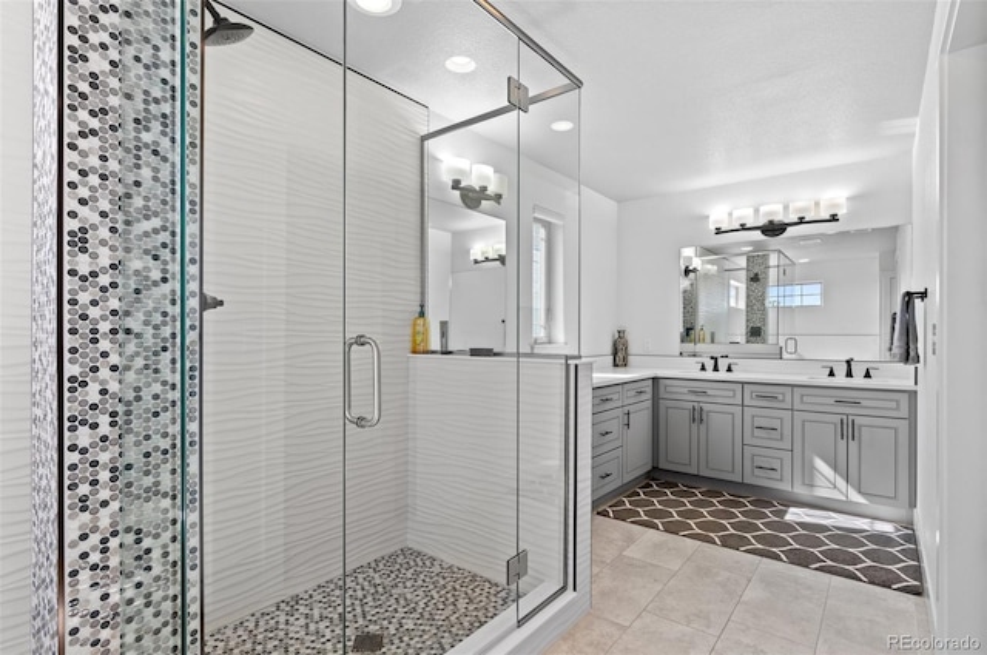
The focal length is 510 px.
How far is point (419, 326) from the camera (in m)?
1.933
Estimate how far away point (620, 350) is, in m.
4.910
